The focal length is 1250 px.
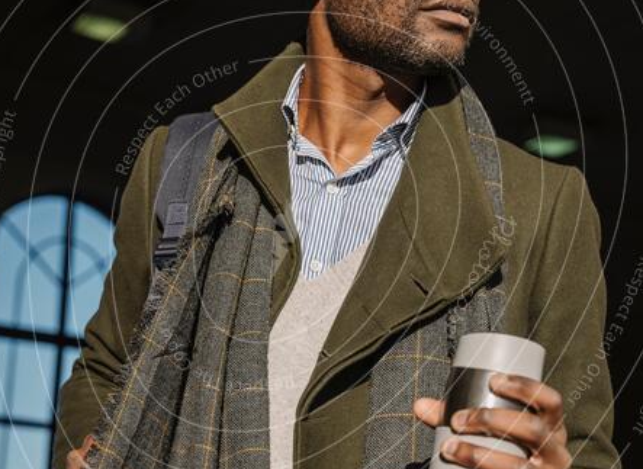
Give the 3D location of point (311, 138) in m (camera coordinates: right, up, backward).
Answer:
(-0.01, 0.09, -1.15)

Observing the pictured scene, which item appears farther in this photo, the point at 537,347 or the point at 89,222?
the point at 89,222

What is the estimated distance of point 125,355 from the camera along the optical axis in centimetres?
112

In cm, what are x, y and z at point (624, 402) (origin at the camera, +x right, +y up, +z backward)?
(119, -66, -491)

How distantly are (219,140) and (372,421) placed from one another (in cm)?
29

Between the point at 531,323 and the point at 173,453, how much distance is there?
0.32 metres

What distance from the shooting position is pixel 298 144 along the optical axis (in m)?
1.14

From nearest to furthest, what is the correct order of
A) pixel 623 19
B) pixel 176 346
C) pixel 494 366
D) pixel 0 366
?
pixel 494 366
pixel 176 346
pixel 623 19
pixel 0 366

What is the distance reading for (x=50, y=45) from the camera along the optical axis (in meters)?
3.30

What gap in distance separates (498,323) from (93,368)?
1.21ft

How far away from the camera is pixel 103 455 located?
1000 mm

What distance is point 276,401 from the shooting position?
39.9 inches

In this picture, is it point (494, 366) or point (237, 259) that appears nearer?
point (494, 366)

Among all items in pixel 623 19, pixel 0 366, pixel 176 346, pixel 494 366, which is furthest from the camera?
pixel 0 366

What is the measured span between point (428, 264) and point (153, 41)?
1.17 meters

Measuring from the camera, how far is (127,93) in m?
3.18

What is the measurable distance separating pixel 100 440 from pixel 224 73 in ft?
3.92

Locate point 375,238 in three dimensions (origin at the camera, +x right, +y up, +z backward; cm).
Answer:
(5, 0, -107)

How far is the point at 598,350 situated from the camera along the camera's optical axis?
3.45 ft

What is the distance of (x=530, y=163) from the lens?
3.64 ft

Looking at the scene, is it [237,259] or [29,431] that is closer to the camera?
[237,259]

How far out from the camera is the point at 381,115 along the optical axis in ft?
3.76

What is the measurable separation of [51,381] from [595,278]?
122 inches
